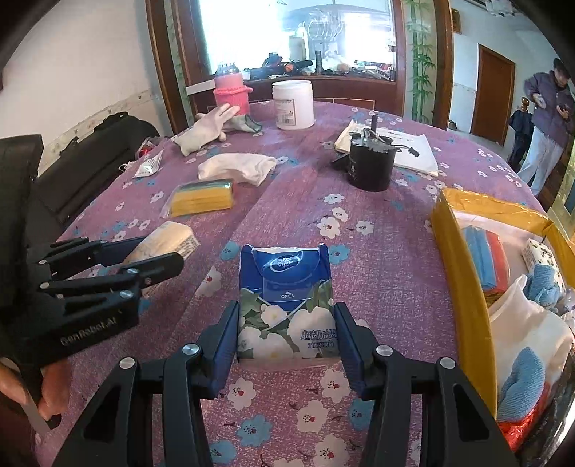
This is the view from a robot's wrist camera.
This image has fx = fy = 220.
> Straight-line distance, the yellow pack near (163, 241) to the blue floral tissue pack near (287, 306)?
114 millimeters
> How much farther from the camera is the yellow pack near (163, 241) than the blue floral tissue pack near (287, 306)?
48 millimeters
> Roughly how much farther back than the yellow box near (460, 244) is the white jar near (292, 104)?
273 millimeters
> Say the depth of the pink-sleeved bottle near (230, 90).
432 millimeters
